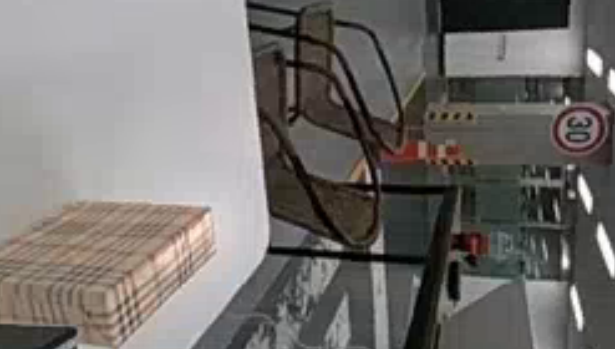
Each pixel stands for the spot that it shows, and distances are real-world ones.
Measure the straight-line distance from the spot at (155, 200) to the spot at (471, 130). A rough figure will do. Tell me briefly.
It comes to 26 feet.
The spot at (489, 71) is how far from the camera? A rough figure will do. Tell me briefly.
Looks like 33 feet.
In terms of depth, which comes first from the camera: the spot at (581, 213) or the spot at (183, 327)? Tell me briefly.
Looks like the spot at (183, 327).
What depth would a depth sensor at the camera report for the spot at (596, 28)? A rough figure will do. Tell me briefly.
The depth is 28 feet.
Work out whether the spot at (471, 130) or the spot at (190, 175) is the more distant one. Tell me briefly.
That's the spot at (471, 130).
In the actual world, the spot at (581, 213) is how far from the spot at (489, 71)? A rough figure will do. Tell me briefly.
The distance is about 10 feet.
